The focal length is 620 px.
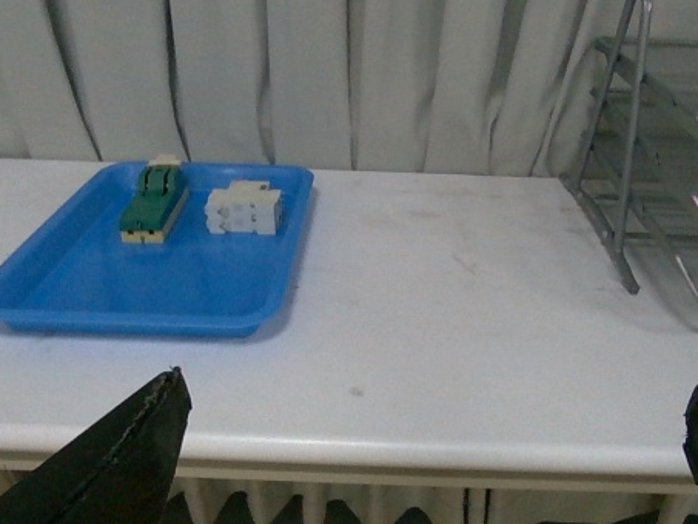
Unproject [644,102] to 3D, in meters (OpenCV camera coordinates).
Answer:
(0.313, -0.169, 0.632)

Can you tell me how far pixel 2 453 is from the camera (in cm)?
45.2

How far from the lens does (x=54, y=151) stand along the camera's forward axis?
84.2 cm

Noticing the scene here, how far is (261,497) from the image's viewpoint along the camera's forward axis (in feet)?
3.781

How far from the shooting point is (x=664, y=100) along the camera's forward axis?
1.721 ft

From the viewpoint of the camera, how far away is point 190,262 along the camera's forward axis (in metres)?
0.632

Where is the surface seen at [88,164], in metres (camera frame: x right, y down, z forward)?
(-0.352, -0.133, 0.839)

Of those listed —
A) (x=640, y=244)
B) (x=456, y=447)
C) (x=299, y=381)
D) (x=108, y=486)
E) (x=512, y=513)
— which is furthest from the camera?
(x=512, y=513)

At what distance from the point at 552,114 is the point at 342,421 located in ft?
1.636

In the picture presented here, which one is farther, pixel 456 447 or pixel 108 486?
pixel 456 447

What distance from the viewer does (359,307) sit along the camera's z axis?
1.873 ft

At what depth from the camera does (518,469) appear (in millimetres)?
426

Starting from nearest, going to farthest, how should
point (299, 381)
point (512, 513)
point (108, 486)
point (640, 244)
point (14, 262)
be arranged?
1. point (108, 486)
2. point (299, 381)
3. point (14, 262)
4. point (640, 244)
5. point (512, 513)

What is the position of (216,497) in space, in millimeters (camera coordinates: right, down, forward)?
(-252, 449, 1191)

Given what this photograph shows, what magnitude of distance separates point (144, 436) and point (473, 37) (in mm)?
698

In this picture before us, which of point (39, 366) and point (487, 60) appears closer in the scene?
point (39, 366)

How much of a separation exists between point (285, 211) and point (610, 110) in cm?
38.8

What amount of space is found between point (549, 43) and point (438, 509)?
2.461ft

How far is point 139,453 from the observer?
8.5 centimetres

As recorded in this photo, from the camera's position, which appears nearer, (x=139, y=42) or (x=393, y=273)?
(x=393, y=273)

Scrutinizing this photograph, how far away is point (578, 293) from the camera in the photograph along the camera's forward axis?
59.2 cm

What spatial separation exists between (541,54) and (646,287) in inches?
11.63

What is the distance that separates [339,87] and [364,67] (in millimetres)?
40
